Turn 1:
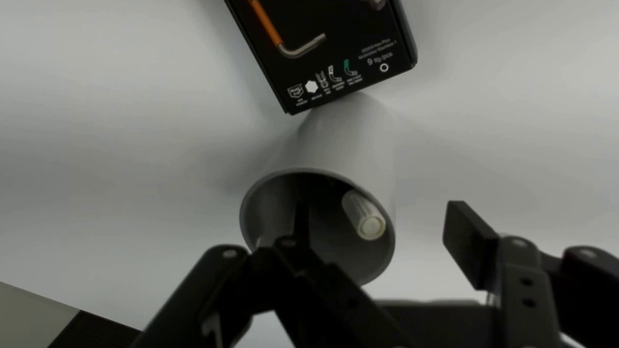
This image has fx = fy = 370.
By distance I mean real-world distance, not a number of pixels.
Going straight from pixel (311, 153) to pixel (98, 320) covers 0.857 m.
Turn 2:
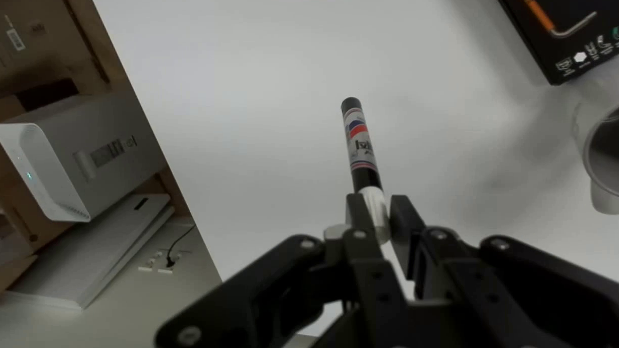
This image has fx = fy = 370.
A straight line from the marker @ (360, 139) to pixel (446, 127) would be 0.246 m long.
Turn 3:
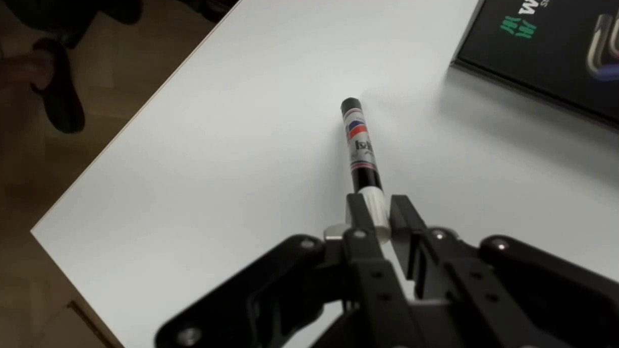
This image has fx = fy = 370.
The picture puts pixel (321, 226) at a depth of 0.325 m.
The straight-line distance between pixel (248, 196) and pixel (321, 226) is 0.072 m.
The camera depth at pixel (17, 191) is 1.307 m.
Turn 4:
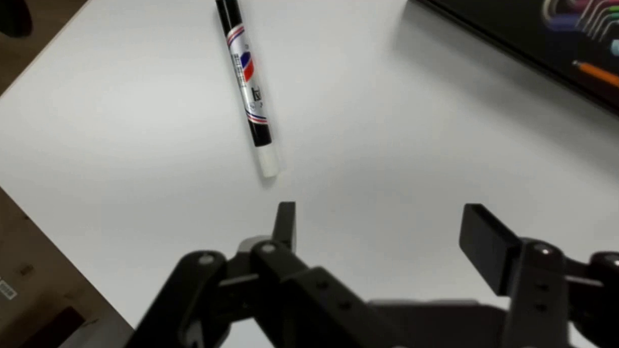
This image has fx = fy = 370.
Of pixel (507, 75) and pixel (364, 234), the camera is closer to pixel (507, 75).
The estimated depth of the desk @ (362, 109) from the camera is 0.295 m.
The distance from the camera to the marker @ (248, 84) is 0.293 m.
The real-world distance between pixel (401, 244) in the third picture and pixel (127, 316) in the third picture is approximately 0.353 m.
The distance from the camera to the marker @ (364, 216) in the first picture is 0.166 m.
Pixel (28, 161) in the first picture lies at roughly 0.417 m from the camera.
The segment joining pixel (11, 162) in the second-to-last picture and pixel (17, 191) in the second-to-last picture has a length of 0.103 m.
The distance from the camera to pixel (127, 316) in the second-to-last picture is 0.390 m.
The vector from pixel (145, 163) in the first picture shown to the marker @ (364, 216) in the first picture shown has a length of 0.284 m.
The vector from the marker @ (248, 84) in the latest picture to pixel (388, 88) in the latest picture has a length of 0.109 m.
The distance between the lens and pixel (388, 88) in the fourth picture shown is 0.286 m.
